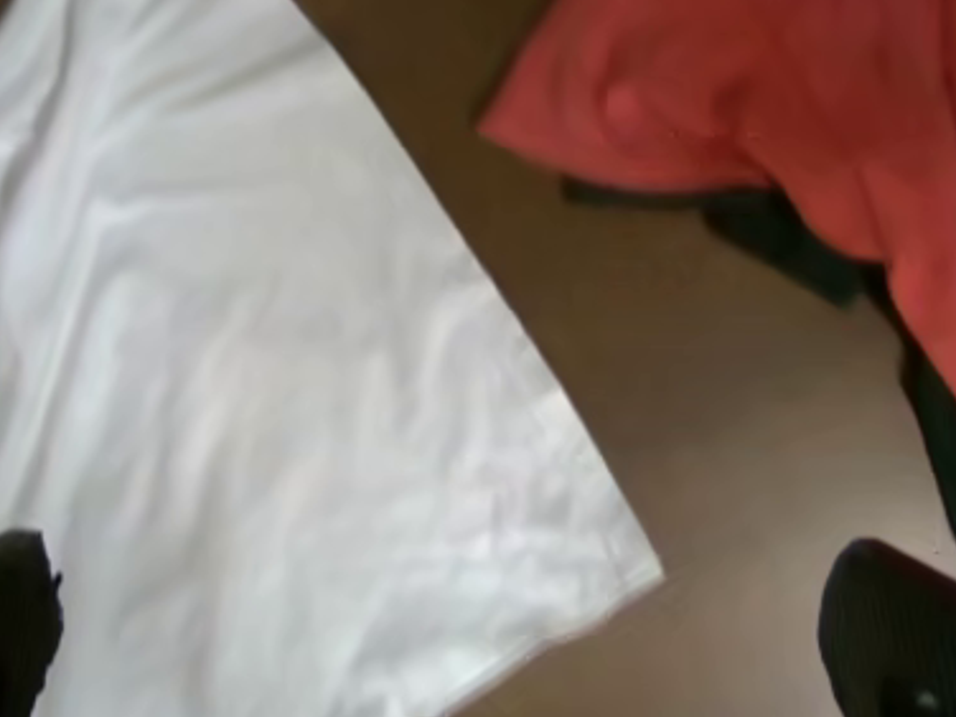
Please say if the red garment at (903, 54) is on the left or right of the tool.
right
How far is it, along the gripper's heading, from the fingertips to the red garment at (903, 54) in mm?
roughly 347 mm
